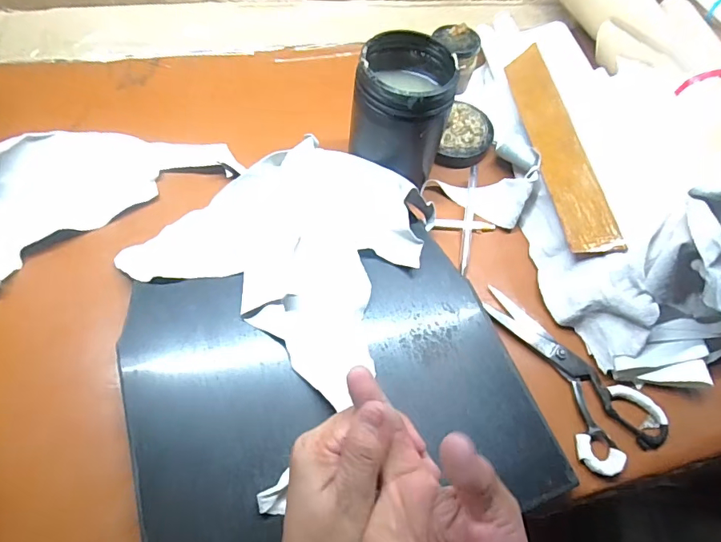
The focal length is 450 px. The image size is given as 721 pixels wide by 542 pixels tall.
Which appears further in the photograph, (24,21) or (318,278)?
(24,21)

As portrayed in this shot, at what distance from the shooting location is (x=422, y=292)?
1.410 feet

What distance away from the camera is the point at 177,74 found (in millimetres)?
562

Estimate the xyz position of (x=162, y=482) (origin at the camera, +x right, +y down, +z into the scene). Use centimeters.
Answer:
(-14.5, 15.4, 33.3)

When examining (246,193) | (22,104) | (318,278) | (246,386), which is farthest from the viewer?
(22,104)

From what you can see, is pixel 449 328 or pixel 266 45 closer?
pixel 449 328

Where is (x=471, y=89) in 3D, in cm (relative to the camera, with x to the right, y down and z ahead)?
(14.4, -23.5, 59.0)

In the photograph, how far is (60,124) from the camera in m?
0.503

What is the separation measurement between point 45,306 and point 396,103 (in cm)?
35.9

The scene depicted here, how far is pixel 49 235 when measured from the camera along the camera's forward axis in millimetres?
424

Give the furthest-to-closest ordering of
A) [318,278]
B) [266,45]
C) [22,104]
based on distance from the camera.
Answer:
1. [266,45]
2. [22,104]
3. [318,278]

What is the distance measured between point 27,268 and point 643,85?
68.5 cm

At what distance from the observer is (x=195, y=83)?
558mm

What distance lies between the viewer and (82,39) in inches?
22.45

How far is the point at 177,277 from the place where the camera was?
1.347ft

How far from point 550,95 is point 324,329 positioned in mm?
346

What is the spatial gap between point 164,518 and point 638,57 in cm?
68.0

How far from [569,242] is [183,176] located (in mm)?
398

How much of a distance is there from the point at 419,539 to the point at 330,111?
46.3 cm

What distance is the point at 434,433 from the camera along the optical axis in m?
0.370

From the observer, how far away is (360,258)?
426 mm

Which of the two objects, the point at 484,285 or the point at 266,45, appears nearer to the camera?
the point at 484,285

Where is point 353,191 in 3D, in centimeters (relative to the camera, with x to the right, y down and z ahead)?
(-0.7, -7.7, 44.1)
